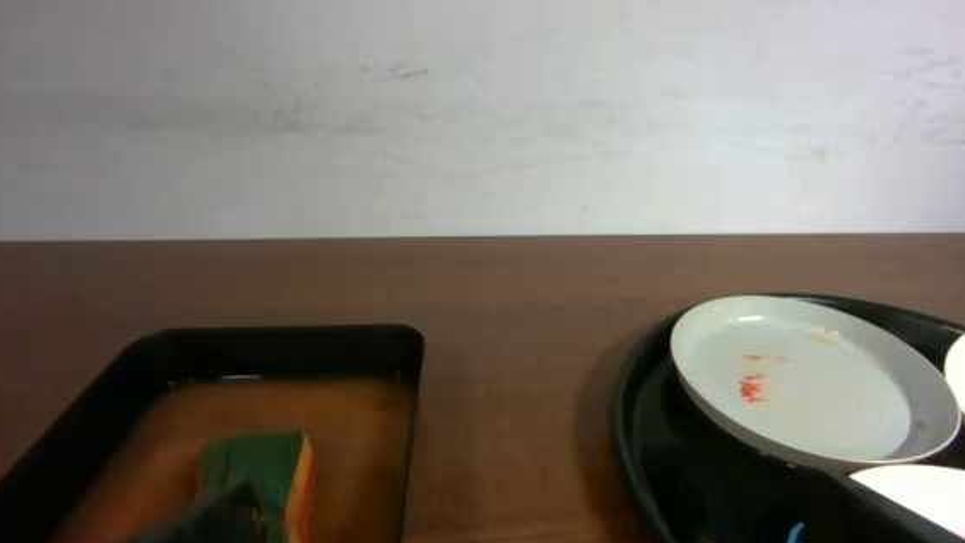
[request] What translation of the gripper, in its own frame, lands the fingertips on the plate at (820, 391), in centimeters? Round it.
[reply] The fingertips will meet the plate at (820, 391) after a gripper-frame move of 20 cm to the right, 15 cm down and 26 cm forward.
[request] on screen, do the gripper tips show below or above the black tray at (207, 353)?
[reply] In the photo, the gripper tips are below the black tray at (207, 353).
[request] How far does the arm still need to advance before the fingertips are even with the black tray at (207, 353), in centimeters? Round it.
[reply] Close to 25 cm.
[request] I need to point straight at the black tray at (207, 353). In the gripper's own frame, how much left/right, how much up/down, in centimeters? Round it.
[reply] You'd move 22 cm to the left and 12 cm down.
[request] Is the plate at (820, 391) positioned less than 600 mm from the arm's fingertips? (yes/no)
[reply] Yes.
